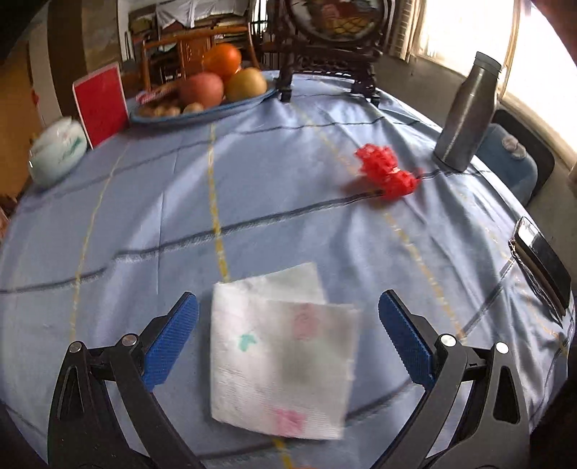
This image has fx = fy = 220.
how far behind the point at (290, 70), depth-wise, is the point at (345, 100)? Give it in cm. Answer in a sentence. It's 7 cm deeper.
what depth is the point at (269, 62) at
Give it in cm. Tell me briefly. Depth: 241 cm.
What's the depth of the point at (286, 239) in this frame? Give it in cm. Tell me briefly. Roughly 18 cm.
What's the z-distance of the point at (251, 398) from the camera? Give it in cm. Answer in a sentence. The depth is 10 cm.
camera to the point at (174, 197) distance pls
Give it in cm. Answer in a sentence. It's roughly 20 cm from the lens.
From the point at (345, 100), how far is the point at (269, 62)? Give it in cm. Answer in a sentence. My estimate is 287 cm.
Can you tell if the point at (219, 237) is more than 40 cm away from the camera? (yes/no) No
